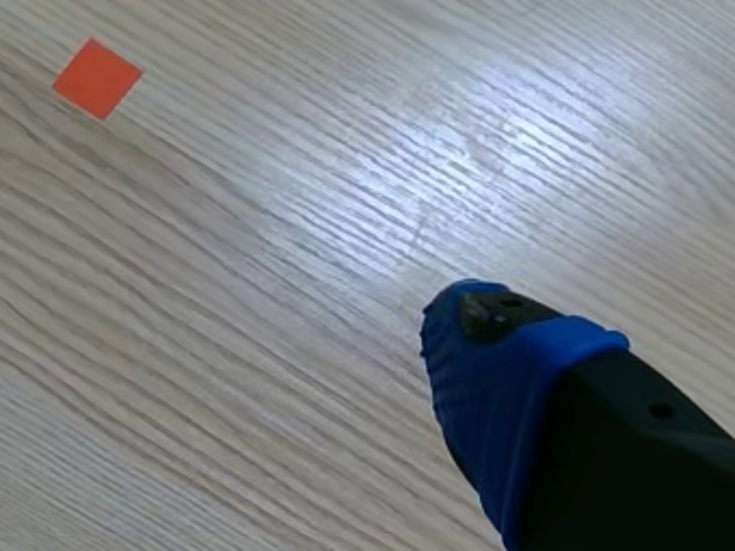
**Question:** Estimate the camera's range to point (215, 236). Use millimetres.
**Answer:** The camera is 253 millimetres from point (215, 236).

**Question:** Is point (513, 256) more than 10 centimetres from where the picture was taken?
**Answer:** yes

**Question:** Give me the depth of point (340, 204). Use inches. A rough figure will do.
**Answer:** Estimated at 10 inches.

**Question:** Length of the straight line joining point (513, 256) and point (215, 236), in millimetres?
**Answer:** Close to 94 millimetres.

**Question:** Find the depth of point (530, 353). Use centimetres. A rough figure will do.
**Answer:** The camera is 10 centimetres from point (530, 353).

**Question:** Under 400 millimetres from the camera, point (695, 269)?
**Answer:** yes

